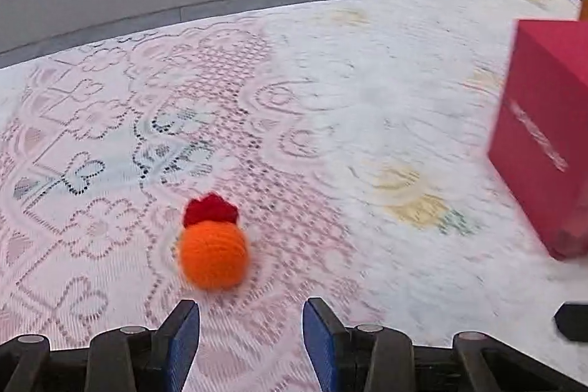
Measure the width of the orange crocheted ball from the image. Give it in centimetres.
3.9
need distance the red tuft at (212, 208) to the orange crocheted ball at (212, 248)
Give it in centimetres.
2.5
